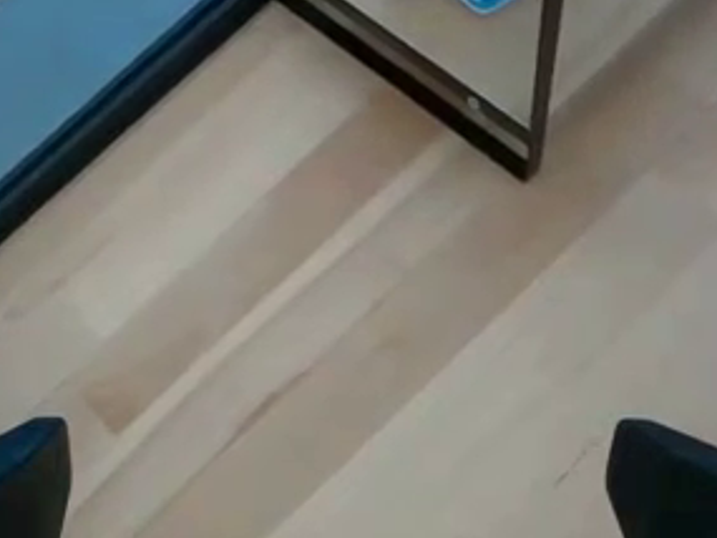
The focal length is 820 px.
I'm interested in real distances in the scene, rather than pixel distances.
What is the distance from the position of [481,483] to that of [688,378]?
0.11 meters

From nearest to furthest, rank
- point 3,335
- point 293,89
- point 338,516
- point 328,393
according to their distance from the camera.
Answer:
point 338,516 → point 328,393 → point 3,335 → point 293,89

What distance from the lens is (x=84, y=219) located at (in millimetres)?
471

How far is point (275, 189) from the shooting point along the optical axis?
0.46 m

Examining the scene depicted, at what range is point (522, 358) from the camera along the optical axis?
0.41 meters

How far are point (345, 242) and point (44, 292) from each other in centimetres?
17.7

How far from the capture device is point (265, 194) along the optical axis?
1.517 ft

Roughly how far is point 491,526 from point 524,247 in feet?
0.46

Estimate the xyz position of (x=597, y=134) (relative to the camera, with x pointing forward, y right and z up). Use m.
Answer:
(0.450, 0.123, 0.070)

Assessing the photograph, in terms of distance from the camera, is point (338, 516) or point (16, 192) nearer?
point (338, 516)

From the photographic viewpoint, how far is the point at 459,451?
1.282 ft

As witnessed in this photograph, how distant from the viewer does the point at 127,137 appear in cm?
49.1

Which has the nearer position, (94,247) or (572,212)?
(572,212)

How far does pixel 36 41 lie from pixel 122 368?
1471 mm

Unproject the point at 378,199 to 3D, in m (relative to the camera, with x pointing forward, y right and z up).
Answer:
(0.452, 0.009, 0.037)

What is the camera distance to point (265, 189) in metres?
0.46

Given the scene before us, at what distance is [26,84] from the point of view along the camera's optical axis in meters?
1.64

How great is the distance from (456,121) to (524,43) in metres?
0.06

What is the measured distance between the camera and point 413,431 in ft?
1.30

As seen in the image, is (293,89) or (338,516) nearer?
(338,516)

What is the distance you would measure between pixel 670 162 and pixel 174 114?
27.8cm

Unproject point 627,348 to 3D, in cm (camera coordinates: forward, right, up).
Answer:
(40.2, 12.6, -3.8)

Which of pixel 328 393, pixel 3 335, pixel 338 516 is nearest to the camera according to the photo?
pixel 338 516
